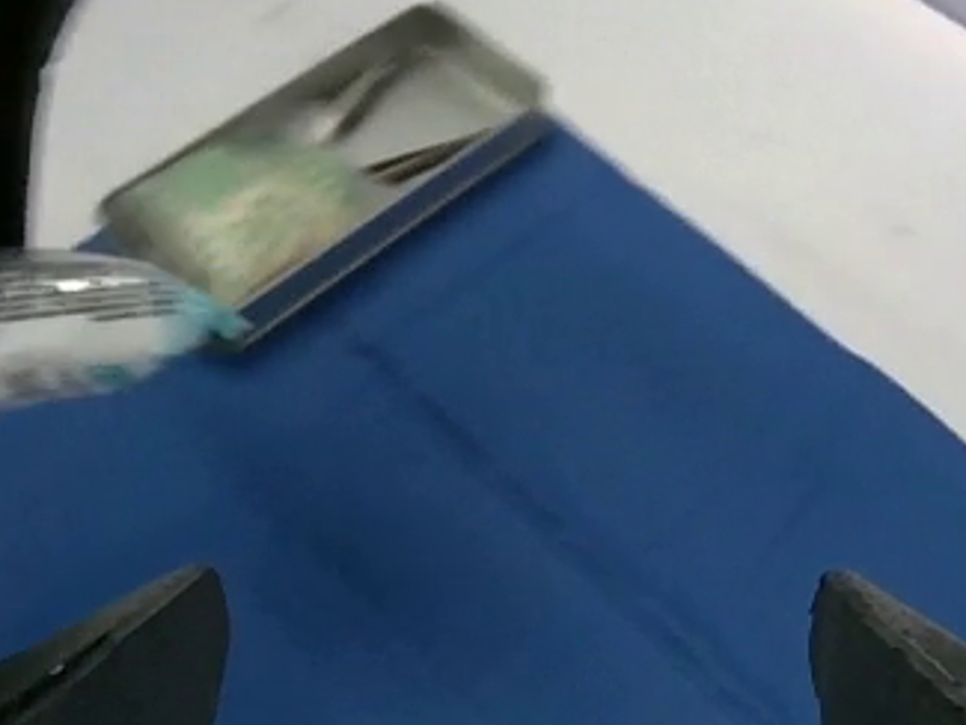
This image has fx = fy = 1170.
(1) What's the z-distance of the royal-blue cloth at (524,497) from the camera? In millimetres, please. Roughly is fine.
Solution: The range from the camera to the royal-blue cloth is 473mm.
